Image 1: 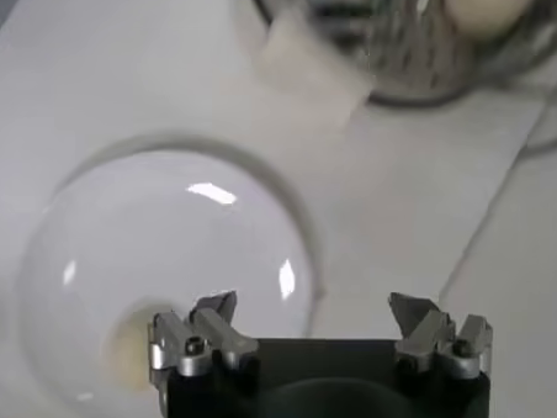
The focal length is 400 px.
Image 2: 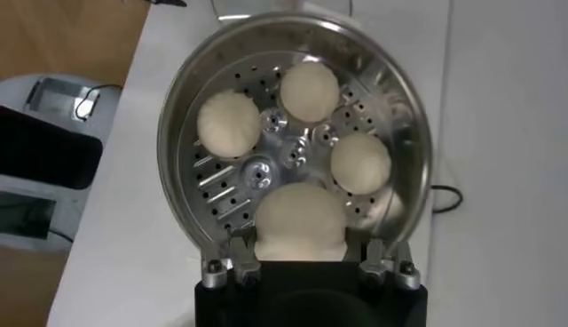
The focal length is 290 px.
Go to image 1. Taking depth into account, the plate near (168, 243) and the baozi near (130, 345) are 0.12 m apart.
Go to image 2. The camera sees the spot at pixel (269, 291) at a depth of 0.14 m.
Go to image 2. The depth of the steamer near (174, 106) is 0.29 m.
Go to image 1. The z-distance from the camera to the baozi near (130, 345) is 0.45 m.
